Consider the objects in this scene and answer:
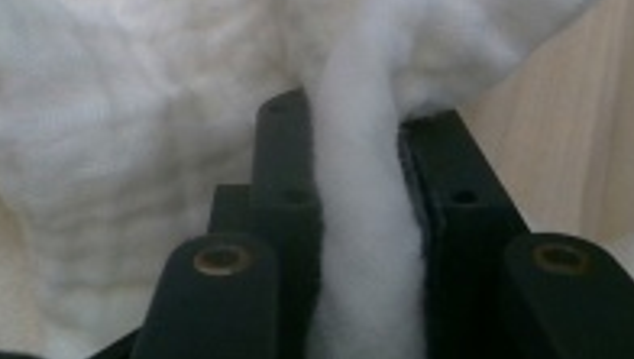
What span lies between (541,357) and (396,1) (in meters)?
0.050

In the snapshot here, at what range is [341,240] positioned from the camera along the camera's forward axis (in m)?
0.081

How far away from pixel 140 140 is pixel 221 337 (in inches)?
1.52

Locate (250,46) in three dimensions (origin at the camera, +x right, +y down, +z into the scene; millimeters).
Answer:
(-10, -20, 104)

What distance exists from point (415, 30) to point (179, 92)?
1.31 inches

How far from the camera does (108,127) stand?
0.298 ft

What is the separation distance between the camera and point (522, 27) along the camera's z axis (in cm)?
9.5

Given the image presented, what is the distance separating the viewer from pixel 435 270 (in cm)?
8.0

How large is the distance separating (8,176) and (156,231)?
0.066 ft

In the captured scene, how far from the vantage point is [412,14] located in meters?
0.093

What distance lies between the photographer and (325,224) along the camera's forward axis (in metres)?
0.082

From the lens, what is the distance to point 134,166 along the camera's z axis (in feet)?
0.301

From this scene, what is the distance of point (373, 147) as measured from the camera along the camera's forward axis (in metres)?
0.088

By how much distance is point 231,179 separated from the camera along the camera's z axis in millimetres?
98

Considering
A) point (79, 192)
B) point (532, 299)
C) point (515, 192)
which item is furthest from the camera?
point (515, 192)

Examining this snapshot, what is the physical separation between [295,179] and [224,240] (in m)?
0.013

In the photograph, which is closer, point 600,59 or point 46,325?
point 46,325

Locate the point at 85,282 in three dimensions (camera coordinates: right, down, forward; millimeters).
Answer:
(-30, 13, 90)

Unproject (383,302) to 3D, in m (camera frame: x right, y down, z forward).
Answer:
(0.007, 0.013, 0.080)

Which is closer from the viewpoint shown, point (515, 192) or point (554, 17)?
point (554, 17)

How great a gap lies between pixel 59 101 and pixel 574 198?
3.99 inches

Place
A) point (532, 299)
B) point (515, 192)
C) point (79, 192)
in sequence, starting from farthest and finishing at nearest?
point (515, 192)
point (79, 192)
point (532, 299)

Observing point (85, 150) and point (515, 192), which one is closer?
point (85, 150)
